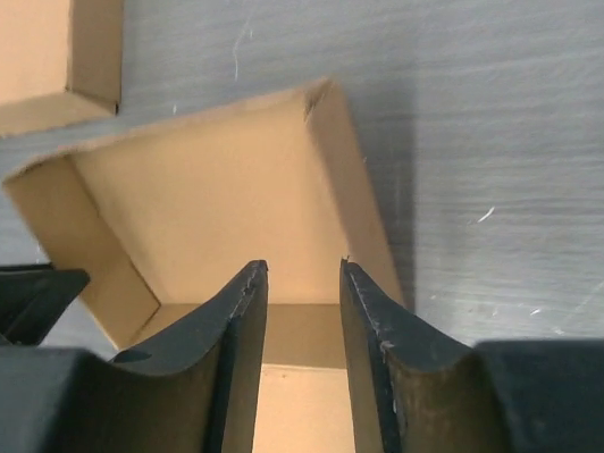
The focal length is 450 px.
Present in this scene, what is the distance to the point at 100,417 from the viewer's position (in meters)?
0.041

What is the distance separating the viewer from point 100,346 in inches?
19.83

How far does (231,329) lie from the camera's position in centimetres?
9.0

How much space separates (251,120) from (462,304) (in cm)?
19.9

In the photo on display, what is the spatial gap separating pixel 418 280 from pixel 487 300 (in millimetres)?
50

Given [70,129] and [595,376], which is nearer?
[595,376]

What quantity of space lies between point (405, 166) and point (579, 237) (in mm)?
127

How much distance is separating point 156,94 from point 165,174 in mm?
159

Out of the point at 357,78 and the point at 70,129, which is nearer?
the point at 357,78

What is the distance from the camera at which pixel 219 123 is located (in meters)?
0.309

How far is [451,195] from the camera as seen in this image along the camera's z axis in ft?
1.070

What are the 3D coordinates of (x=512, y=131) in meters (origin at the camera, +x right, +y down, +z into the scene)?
(0.147, -0.067, 0.307)

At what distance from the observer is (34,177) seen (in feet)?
1.159

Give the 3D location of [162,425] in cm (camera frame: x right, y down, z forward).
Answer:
(-1.7, 2.4, 5.5)

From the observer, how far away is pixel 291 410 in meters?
0.387

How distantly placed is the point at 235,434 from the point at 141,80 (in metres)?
0.468

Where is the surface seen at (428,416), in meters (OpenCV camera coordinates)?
(0.015, 0.022, 0.052)

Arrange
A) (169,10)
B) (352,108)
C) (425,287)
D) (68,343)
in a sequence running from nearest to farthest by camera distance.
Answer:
1. (425,287)
2. (352,108)
3. (169,10)
4. (68,343)

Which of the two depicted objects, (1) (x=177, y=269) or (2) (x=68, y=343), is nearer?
(1) (x=177, y=269)

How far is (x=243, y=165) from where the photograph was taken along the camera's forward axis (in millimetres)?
323

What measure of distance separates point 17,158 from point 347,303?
2.020 ft

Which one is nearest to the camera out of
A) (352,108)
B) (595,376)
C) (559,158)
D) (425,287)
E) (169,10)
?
(595,376)

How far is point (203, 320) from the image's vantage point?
93 mm
